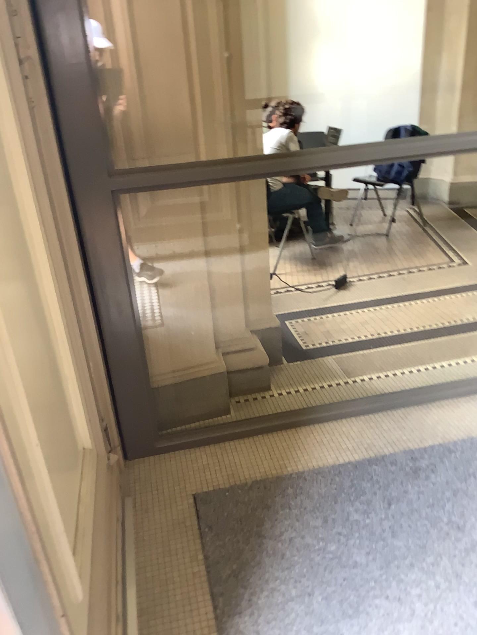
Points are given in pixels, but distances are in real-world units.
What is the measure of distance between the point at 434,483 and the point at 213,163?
1.44 meters

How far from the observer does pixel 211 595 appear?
1619 millimetres

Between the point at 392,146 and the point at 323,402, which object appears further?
the point at 323,402

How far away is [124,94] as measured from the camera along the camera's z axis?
185cm

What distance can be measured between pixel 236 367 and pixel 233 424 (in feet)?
0.96

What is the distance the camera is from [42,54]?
5.16 ft

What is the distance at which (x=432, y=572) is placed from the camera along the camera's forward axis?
164cm

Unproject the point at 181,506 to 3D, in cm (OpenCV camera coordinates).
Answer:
(-22, 71, 197)

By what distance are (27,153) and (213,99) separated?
3.64ft

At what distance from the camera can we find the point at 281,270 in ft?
13.3

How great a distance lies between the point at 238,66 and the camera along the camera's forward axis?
2240mm

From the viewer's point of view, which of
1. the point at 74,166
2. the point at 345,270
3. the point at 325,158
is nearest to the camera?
the point at 74,166

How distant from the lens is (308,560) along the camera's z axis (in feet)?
5.60

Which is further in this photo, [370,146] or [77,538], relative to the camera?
[370,146]

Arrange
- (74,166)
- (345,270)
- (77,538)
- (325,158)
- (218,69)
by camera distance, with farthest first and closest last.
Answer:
(345,270) → (218,69) → (325,158) → (74,166) → (77,538)

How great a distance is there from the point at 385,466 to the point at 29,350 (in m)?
1.54

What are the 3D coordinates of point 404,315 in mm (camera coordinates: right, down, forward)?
(1039, -4, 3307)

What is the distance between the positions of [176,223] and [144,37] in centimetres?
67

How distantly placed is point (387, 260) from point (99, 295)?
2848 mm

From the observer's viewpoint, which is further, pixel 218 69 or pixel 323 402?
pixel 323 402

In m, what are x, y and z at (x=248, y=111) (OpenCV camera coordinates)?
(0.04, -0.91, 2.35)

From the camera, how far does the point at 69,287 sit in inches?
62.6

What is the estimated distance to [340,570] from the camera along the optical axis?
65.7 inches
